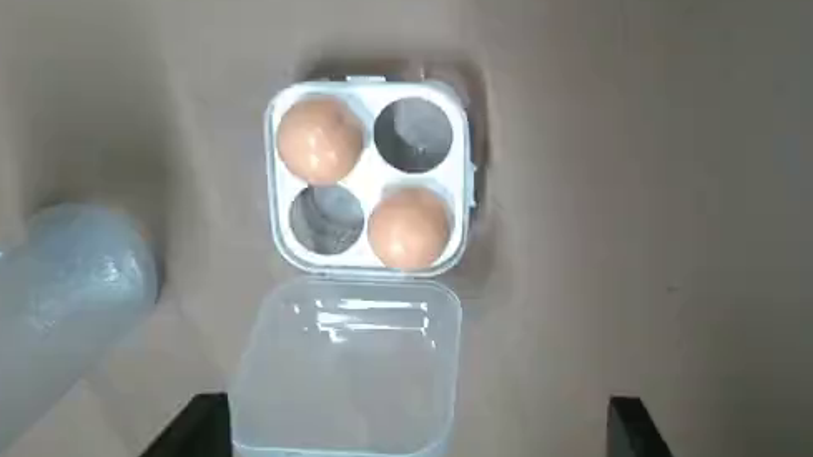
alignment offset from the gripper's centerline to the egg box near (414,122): left 0.7in and up 2.6in
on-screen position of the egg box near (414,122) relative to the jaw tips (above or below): above
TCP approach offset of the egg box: 7.5in
